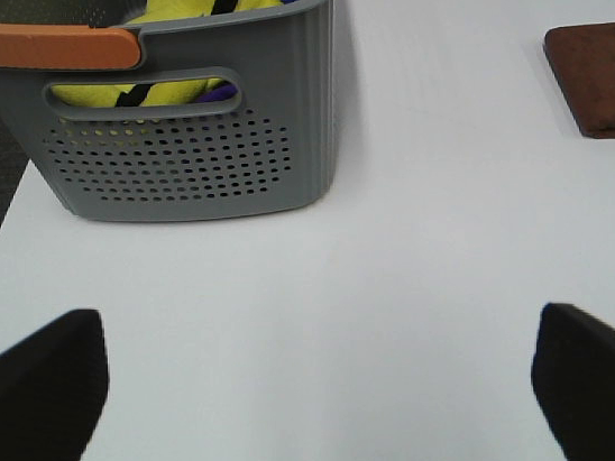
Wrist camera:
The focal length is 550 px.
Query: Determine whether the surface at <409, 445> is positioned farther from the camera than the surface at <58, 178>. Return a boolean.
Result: False
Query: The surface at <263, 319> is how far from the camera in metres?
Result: 0.389m
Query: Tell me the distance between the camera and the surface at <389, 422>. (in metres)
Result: 0.343m
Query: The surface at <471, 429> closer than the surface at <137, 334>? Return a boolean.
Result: True
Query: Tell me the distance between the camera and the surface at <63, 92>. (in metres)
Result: 0.345m
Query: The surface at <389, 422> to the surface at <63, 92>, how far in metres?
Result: 0.285m
